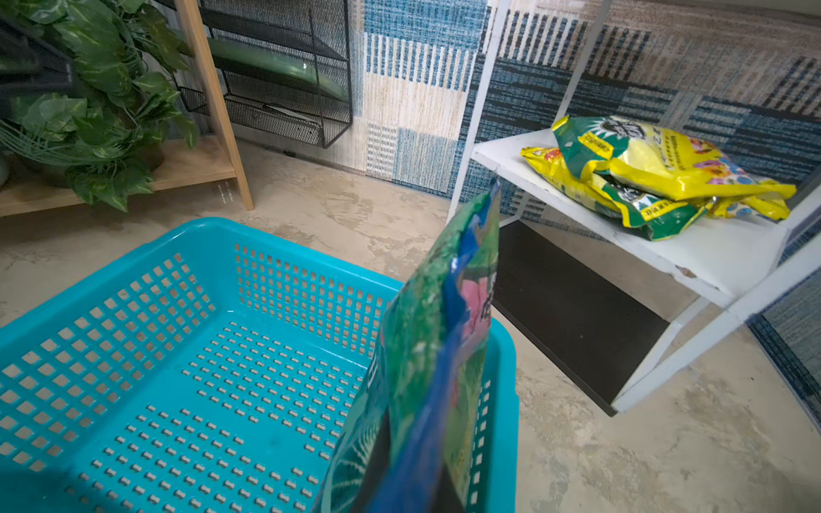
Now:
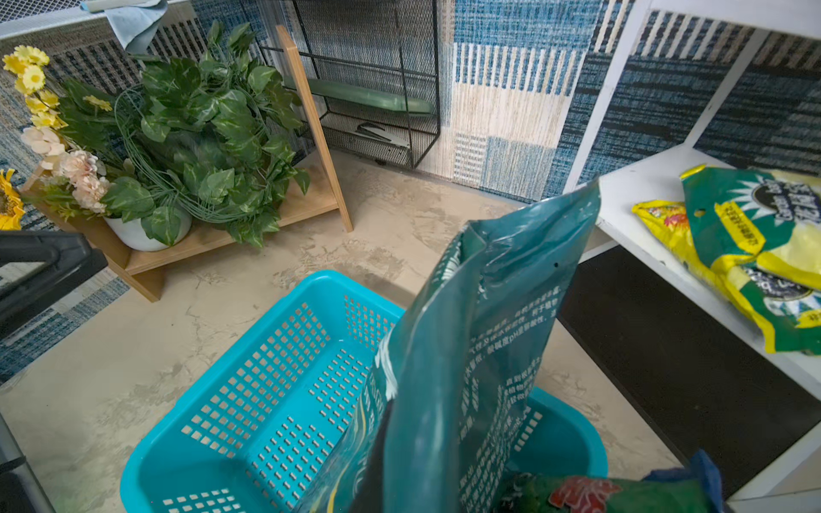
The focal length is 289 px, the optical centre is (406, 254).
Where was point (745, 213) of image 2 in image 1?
[598, 136]
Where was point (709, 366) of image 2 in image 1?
[586, 308]
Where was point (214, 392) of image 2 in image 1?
[12, 357]
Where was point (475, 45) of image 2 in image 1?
[384, 37]
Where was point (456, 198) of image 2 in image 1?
[369, 185]
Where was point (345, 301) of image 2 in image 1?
[239, 255]
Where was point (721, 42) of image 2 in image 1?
[568, 54]
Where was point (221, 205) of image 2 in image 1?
[61, 143]
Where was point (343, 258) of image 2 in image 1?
hidden
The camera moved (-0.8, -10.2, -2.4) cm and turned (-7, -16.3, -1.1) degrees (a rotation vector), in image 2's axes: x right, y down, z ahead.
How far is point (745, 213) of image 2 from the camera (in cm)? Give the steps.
In image 1: (598, 136)
Lens distortion: small
Corrected for the turn = (598, 136) rotated by (7, 16.3, 1.1) degrees = (777, 53)
Shift in y = 53 - 213 = -160 px
Pixels from centre = 53 - 254 = -201 px
Depth = (focal length * move down - pixels from centre * move ahead) / shift = (289 * (-10.2) - (-201) * (-2.4)) / (-160) = (-2947.8 - 482.4) / (-160) = -3430.2 / (-160) = 21.4 cm
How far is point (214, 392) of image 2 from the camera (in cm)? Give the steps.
In image 1: (12, 357)
Lens distortion: small, but non-square pixels can throw off triangulation
Estimated depth ~ 30.2 cm
